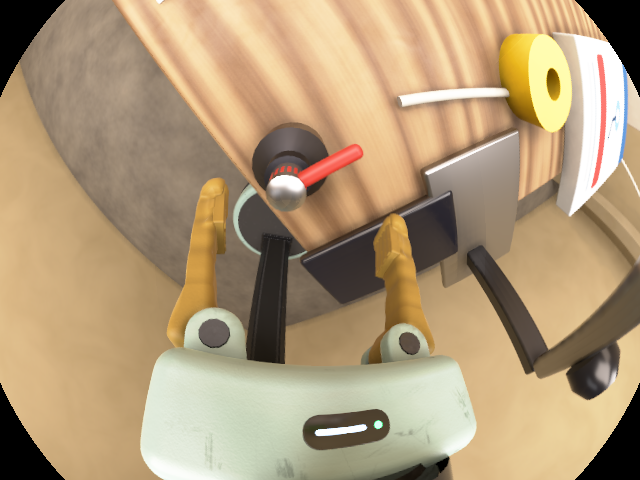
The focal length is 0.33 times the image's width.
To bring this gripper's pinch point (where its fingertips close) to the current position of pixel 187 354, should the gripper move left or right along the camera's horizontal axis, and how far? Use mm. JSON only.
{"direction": "left", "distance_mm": 21}

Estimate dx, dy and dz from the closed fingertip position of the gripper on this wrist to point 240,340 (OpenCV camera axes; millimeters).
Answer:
(-14, 45, -83)

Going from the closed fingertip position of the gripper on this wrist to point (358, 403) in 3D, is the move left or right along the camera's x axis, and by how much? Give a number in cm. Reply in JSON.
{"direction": "right", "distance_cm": 1.6}

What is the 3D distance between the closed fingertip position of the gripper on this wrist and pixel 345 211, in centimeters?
12.0

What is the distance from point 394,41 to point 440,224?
22.2 cm

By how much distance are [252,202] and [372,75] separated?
0.743 meters

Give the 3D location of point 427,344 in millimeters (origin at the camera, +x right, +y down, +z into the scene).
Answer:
(42, 41, 68)

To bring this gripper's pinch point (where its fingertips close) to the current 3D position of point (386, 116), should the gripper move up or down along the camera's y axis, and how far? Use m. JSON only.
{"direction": "up", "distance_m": 0.105}

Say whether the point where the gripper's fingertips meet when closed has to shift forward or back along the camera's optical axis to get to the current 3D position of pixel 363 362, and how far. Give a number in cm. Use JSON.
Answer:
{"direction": "back", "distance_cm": 5.9}

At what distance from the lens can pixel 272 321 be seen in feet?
2.024

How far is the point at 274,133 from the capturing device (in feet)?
0.496

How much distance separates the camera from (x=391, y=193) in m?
0.234

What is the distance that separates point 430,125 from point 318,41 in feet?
0.464

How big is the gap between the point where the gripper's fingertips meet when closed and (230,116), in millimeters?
132

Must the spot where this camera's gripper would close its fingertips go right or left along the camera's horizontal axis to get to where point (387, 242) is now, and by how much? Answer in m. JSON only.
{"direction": "right", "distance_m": 0.047}

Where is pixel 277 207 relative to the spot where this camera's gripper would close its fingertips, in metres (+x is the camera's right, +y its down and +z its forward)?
(-0.019, -0.004, -0.001)

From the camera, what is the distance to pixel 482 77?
137 millimetres

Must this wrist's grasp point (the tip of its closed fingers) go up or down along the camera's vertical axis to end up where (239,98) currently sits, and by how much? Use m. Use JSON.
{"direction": "up", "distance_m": 0.115}

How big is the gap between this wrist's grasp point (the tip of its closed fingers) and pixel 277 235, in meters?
0.818

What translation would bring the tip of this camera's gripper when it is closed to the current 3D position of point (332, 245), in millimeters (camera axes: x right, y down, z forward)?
(23, 24, 126)
